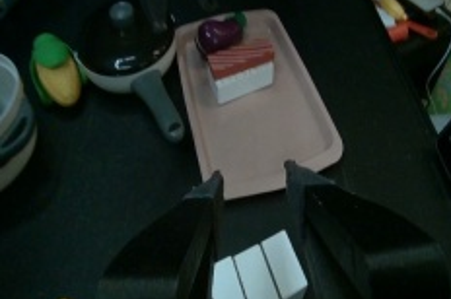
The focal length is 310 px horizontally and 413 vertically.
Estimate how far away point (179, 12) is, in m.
0.44
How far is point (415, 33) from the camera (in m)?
0.72
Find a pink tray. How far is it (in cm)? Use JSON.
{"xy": [249, 138], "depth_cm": 32.1}
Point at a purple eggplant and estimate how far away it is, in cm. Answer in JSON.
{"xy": [212, 35], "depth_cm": 36.4}
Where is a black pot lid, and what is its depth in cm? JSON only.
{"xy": [117, 37], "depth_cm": 33.4}
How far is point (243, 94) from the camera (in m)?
0.35
